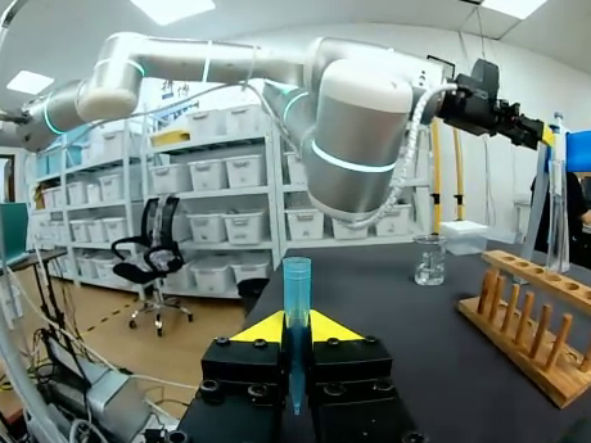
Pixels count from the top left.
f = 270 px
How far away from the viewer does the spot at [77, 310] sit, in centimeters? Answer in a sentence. From the viewpoint of this photo, the spot at [77, 310] is 182.9 cm away.
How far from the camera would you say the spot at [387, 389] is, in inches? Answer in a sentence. The spot at [387, 389] sits 2.7 in from the camera.
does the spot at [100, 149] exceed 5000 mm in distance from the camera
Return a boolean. False
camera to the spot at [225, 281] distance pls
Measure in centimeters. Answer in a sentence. The spot at [225, 281] lies at roughly 208.8 cm from the camera.
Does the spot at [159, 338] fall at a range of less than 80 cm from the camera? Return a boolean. False
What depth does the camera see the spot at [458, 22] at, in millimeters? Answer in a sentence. In this image, the depth of the spot at [458, 22] is roughly 1858 mm.
